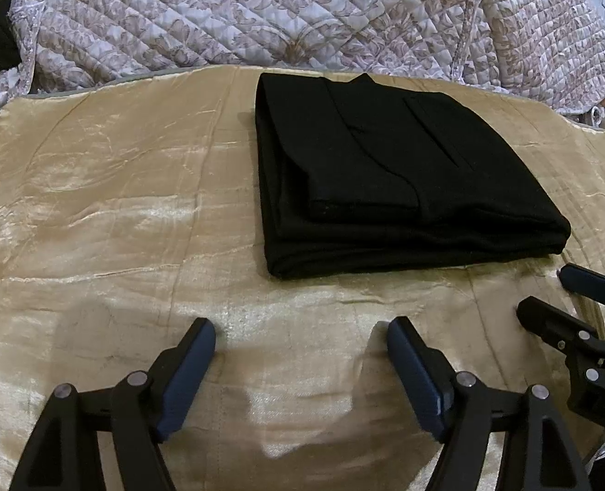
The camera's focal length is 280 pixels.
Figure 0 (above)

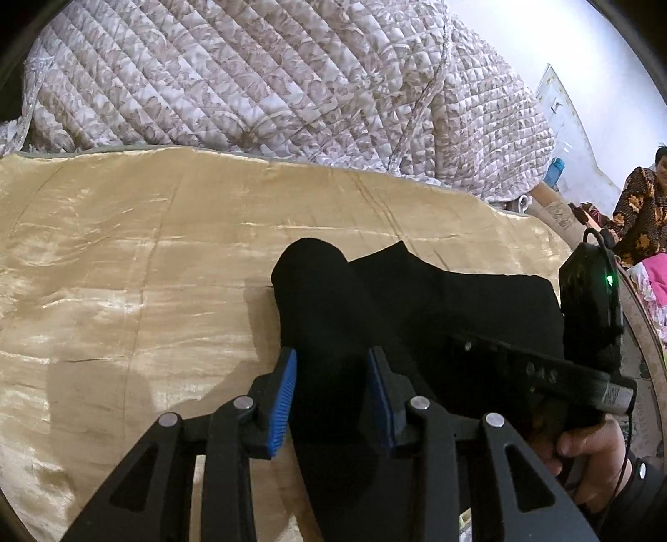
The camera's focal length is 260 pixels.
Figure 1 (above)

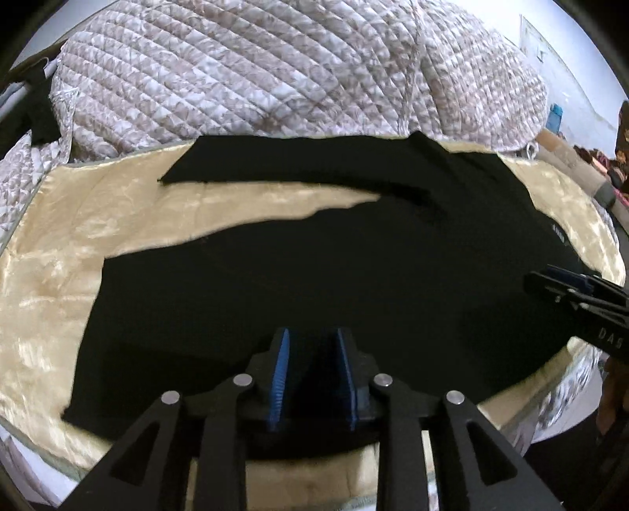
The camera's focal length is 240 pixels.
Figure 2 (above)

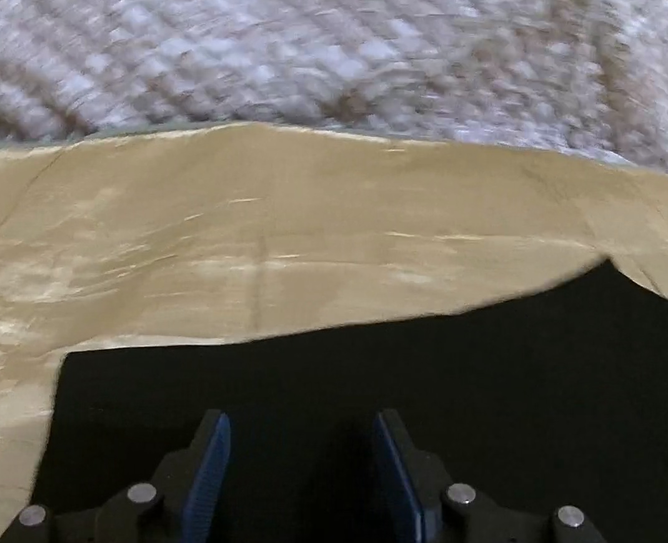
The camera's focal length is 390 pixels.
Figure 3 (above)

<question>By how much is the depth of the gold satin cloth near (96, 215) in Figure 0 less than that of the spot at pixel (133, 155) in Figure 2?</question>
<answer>17.5 cm</answer>
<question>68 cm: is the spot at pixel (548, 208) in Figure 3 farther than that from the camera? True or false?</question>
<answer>false</answer>
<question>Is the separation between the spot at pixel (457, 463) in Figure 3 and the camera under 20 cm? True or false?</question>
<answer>true</answer>
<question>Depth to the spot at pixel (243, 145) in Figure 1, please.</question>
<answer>35.1 cm</answer>
